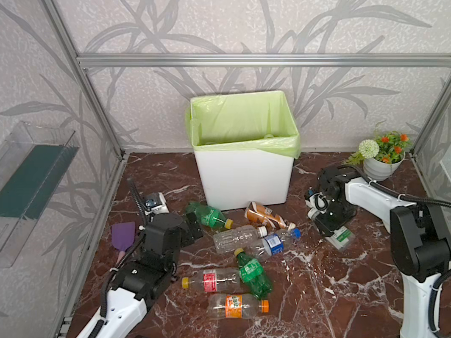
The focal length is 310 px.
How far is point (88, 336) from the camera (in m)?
0.461
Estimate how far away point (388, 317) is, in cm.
84.2
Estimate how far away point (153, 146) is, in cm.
127.2
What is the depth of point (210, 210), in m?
1.003
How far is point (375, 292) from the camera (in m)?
0.884
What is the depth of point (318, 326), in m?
0.826
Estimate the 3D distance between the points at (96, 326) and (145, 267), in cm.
12.5
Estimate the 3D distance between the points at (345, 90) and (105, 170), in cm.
93.8
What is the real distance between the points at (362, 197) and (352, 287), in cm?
32.8
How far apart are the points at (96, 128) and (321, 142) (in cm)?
85.5
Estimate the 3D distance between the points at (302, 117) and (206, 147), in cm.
49.5
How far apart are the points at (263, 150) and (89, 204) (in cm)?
66.0
